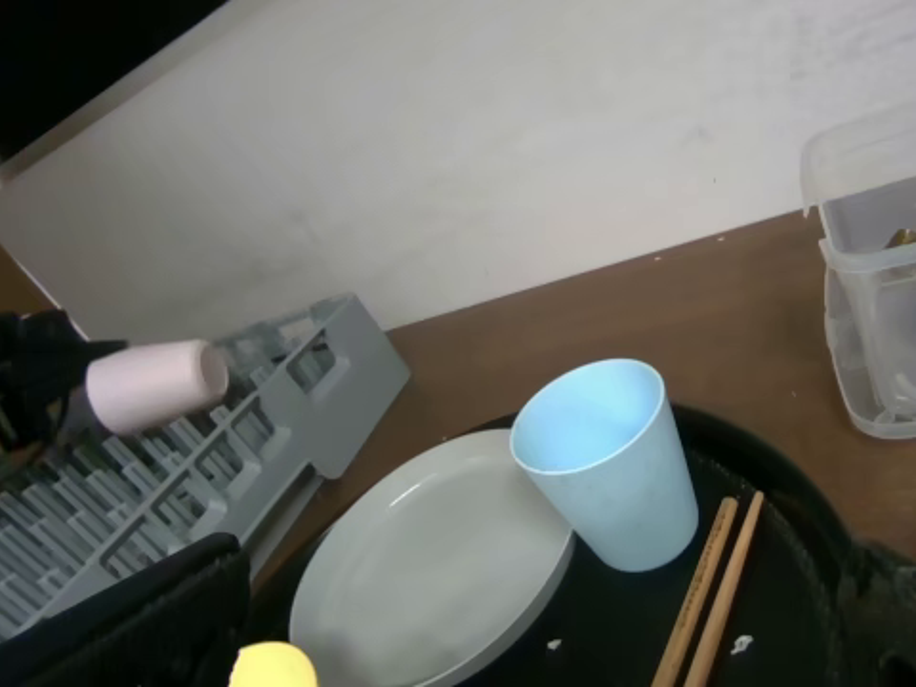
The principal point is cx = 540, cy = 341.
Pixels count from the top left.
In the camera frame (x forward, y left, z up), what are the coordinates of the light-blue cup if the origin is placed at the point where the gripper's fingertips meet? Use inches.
(6.6, -1.0, -1.0)
